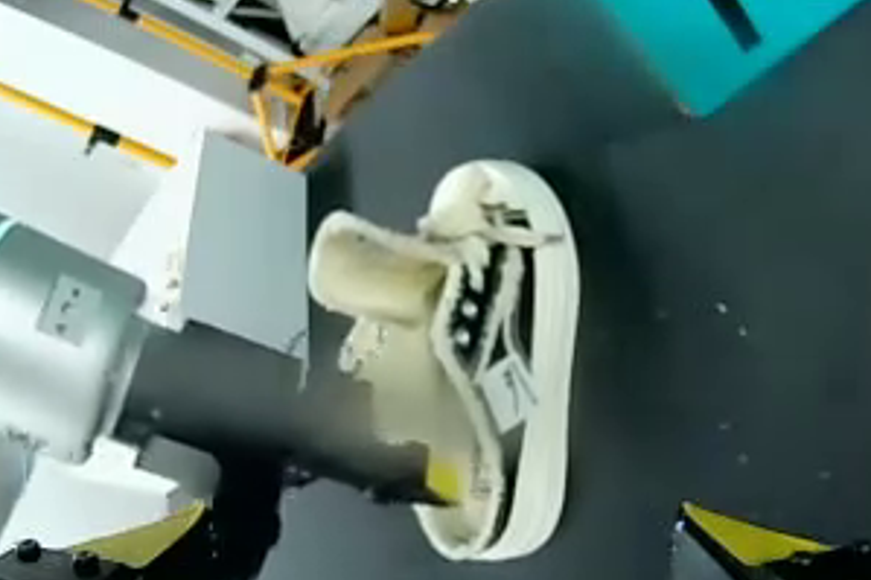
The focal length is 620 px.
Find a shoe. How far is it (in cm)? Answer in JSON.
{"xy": [461, 304], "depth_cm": 33.4}
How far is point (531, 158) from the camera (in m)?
0.45
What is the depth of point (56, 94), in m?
1.87
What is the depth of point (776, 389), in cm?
27.4
